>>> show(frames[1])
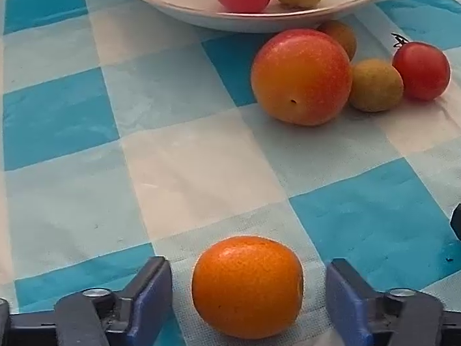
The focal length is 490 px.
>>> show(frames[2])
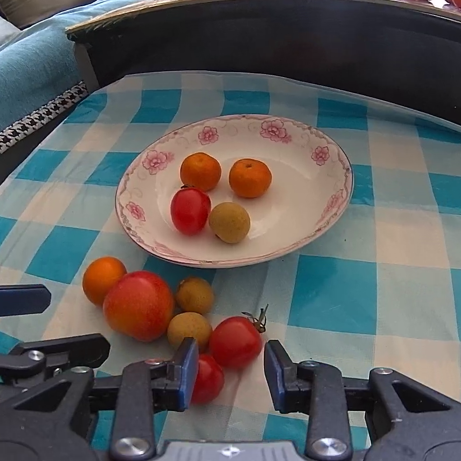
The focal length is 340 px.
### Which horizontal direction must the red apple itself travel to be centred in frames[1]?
Left

